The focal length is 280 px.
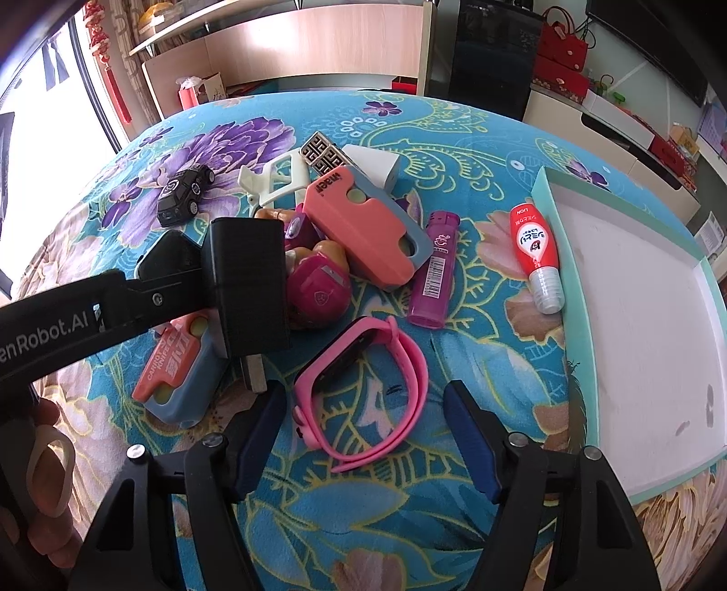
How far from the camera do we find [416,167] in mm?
201

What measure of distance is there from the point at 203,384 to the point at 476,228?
0.601ft

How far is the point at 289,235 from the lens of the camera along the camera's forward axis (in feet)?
0.426

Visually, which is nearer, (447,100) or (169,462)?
(169,462)

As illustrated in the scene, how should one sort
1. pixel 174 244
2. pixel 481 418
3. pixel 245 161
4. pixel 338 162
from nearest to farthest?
pixel 481 418 → pixel 174 244 → pixel 338 162 → pixel 245 161

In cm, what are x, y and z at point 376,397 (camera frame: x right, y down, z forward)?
(0.6, 3.7, 11.9)

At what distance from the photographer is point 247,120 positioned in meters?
0.262

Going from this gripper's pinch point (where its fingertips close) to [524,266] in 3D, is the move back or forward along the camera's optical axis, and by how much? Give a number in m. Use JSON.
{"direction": "forward", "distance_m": 0.019}

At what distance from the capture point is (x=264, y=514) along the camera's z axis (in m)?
0.092

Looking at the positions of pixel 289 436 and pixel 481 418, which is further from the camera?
pixel 289 436

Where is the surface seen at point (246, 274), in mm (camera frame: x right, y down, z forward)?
(-41, -14, 94)

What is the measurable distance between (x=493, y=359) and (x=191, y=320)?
0.491 ft

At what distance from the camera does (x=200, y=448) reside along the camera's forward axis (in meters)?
0.067

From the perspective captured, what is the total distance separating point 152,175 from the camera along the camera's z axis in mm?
220

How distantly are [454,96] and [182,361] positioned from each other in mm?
1257

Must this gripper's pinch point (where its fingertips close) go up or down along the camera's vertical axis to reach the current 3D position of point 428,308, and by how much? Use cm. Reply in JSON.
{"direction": "up", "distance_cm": 3.8}

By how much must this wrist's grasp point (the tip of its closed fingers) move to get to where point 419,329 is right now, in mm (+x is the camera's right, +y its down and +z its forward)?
(27, -28, 6)

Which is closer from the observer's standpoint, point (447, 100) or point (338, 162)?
point (338, 162)

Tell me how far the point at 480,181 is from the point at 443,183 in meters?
0.034

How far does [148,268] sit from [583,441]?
0.211 metres

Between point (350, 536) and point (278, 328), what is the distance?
91mm

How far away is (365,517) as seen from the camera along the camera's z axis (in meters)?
0.092

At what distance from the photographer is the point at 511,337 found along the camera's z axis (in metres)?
0.131

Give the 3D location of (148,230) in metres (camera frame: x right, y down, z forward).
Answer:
(-0.183, -0.070, 0.179)

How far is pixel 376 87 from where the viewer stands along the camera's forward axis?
3.684 ft

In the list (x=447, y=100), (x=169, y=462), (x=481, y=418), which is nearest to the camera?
(x=169, y=462)

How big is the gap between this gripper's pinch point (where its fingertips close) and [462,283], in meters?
0.079
